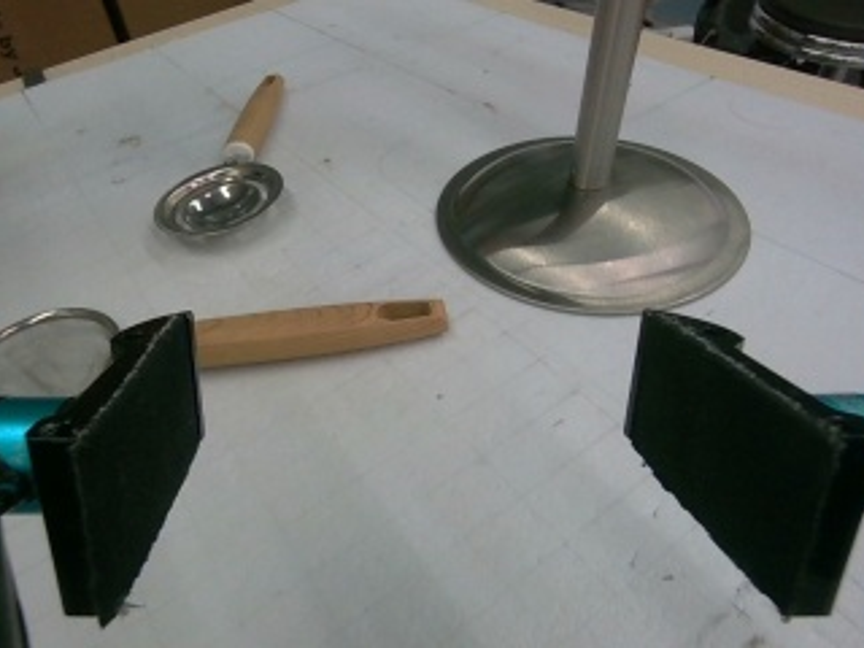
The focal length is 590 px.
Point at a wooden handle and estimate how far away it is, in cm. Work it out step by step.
Location: (271, 336)
Edges: (319, 309), (324, 352)
Size in the image = sqrt((324 - 319)^2 + (352 - 309)^2) = 43 px
Actual size: about 1.8 cm
Depth = focal length * actual size / size in the image = 590 * 1.8 / 43 = 24.7 cm
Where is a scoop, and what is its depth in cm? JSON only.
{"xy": [220, 198], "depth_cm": 33.0}
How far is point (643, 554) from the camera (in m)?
0.173
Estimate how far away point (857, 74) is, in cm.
100.9
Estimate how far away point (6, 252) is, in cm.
34.1
